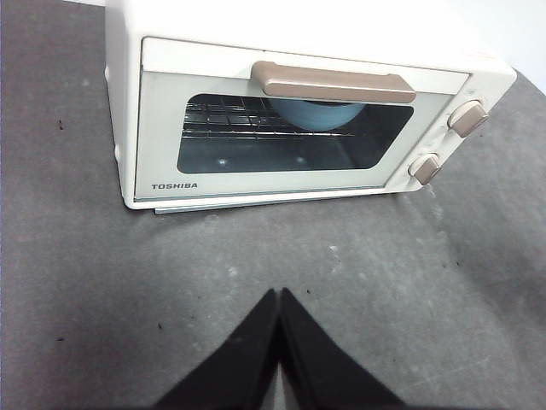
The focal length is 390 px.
the spot at pixel (275, 281) observed depth ... 394 mm
measured depth of the spot at pixel (328, 49) ... 289 mm
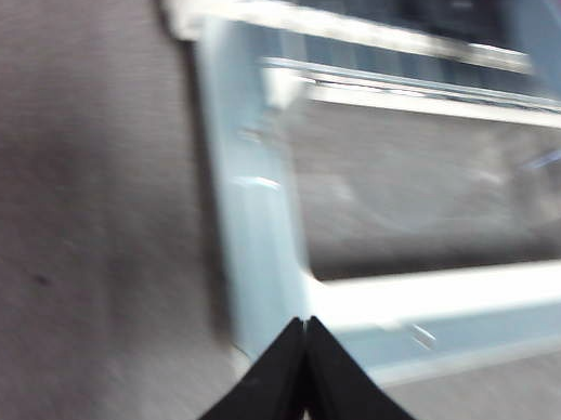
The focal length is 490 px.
the open door at (266, 256) observed depth ... 199 mm
measured depth of the spot at pixel (208, 250) ... 236 mm
